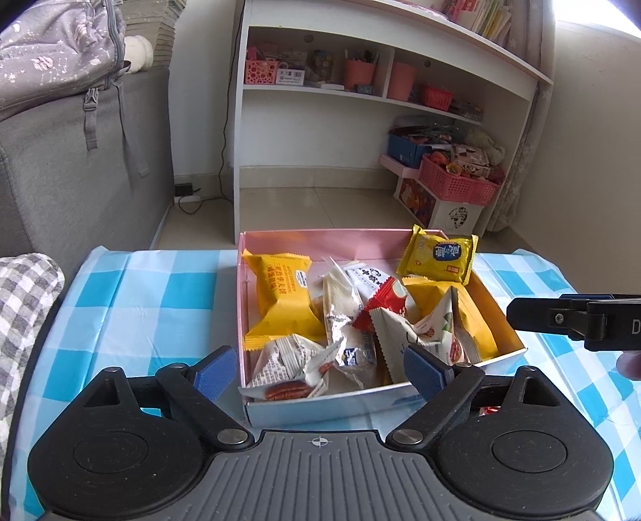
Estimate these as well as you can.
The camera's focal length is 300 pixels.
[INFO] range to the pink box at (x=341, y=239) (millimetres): 346
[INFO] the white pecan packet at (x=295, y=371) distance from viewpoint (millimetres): 178
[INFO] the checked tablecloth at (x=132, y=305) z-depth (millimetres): 263
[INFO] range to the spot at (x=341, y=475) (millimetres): 49
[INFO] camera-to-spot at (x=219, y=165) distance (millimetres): 1049
